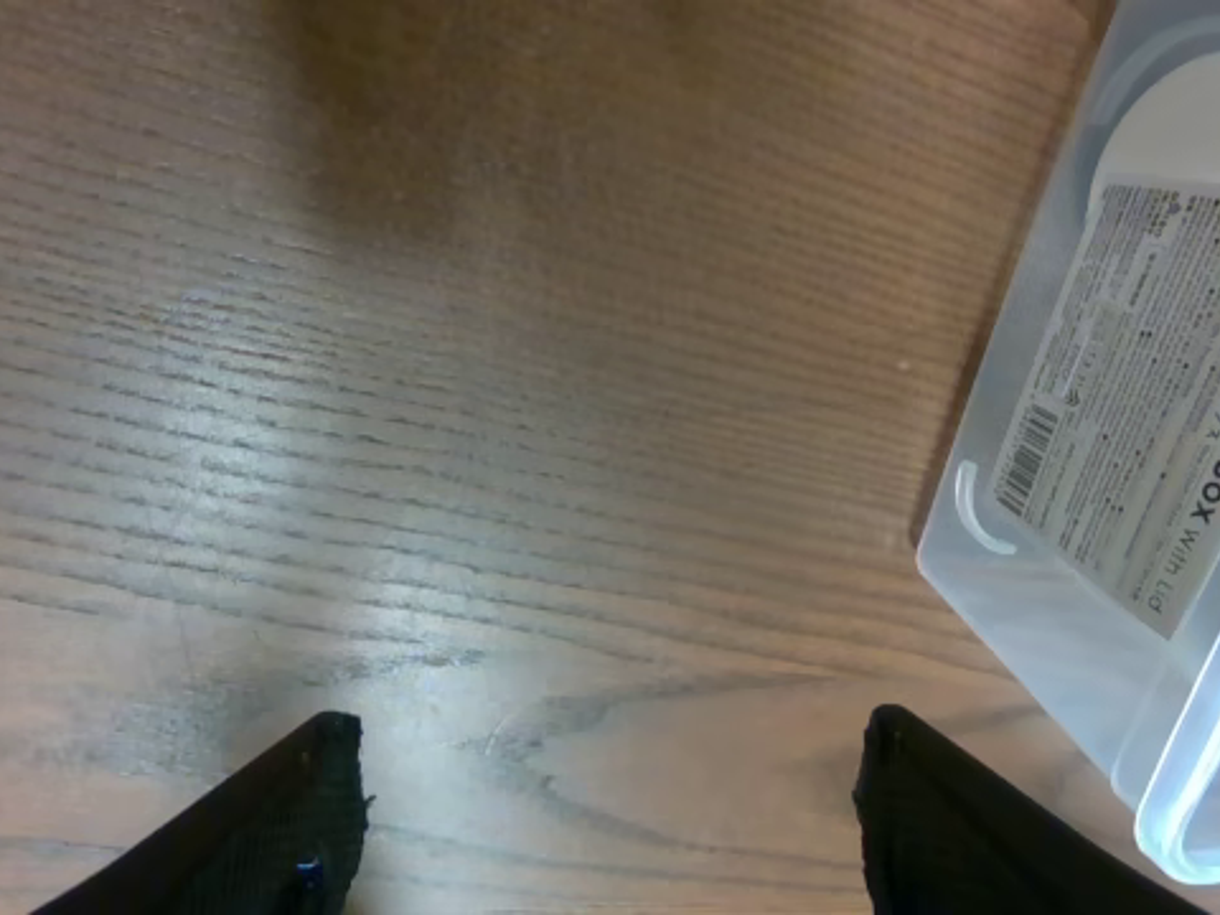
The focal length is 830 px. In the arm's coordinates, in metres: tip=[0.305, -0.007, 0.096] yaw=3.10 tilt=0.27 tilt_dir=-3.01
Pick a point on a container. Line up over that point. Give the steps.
Container: at (1160, 545)
Going straight down, the gripper lands at: (476, 426)
Gap right in the image ≈ 0.108 m
Gap up in the image ≈ 0.000 m
Image right, in the arm's axes = (cos(yaw), sin(yaw)) = (cos(3.10), sin(3.10)) = (-0.999, 0.042)
Image up, in the arm's axes = (-sin(yaw), cos(yaw)) = (-0.042, -0.999)
Move = gap right × image right + gap up × image up = 0.108 × (-0.999, 0.042) + 0.000 × (-0.042, -0.999) = (-0.108, 0.005) m
Goal = tip + move = (0.305, -0.007) + (-0.108, 0.005) = (0.197, -0.002) m
Distance to move = √((-0.108)² + 0.005²) = 0.108 m
Lined up to begin with (within 0.02 m)? 0.108 ≥ 0.02, so no
